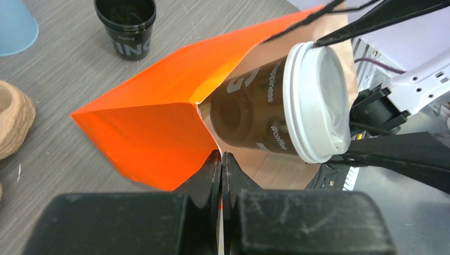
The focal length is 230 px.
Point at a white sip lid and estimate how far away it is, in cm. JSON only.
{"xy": [314, 85], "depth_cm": 13.7}
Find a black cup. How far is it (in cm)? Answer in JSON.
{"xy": [127, 16], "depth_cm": 40.3}
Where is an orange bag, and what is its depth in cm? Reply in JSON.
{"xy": [156, 117], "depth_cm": 15.8}
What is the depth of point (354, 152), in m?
0.166
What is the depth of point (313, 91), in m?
0.137
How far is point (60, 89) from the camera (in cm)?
38.4
